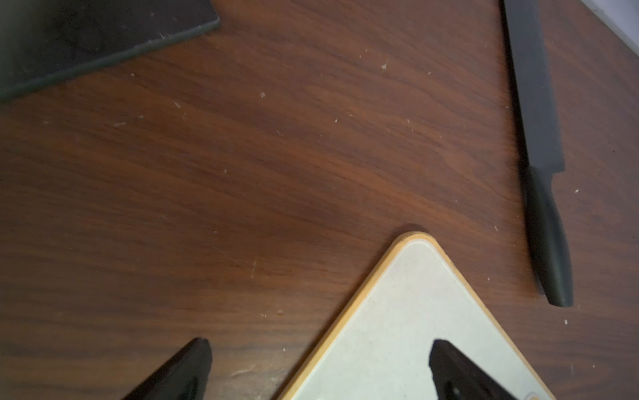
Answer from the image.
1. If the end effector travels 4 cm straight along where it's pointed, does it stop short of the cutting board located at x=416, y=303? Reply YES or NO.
YES
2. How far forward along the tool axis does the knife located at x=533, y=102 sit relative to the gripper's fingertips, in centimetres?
Roughly 17.6 cm.
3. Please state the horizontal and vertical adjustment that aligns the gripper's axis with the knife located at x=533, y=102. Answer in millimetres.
Shift 208 mm to the right and 79 mm up.
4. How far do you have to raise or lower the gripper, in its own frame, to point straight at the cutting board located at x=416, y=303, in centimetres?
Shift 4.7 cm down.
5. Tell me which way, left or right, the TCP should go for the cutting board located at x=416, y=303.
The answer is right.
